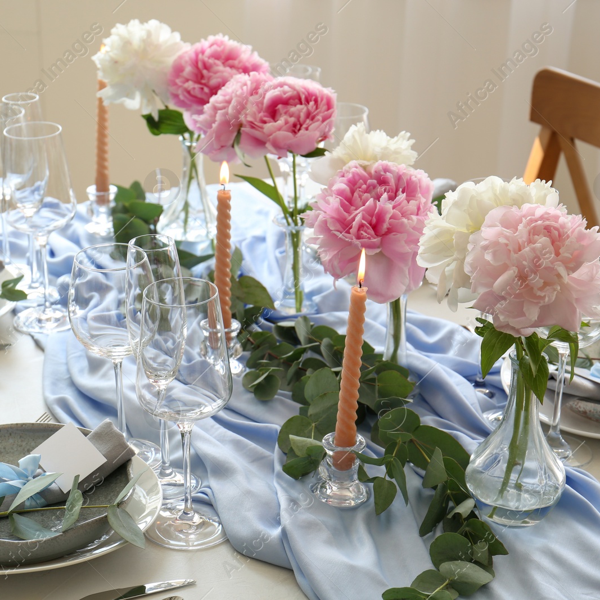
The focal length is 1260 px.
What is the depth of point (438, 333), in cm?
144.1
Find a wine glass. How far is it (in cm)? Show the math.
Pixel: (183, 388)
Opposite edges: (183, 278), (188, 548)
Apparent span = √((188 − 183)² + (548 − 278)²) = 270 px
Physical span ≈ 23.0 cm
Depth = focal length × physical span ÷ apparent span = 1260 × 23.0 ÷ 270 = 107.3 cm
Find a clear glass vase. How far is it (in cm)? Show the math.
Pixel: (516, 464)
Opposite edges: (513, 526), (518, 364)
Apparent span = √((518 − 513)² + (526 − 364)²) = 162 px
Physical span ≈ 14.1 cm
Depth = focal length × physical span ÷ apparent span = 1260 × 14.1 ÷ 162 = 109.7 cm
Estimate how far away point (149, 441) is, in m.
1.25
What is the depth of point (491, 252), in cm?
99.1
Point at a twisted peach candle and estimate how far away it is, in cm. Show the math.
Pixel: (351, 374)
Opposite edges: (341, 469), (364, 250)
Apparent span = √((364 − 341)² + (469 − 250)²) = 220 px
Physical span ≈ 19.5 cm
Depth = focal length × physical span ÷ apparent span = 1260 × 19.5 ÷ 220 = 111.7 cm
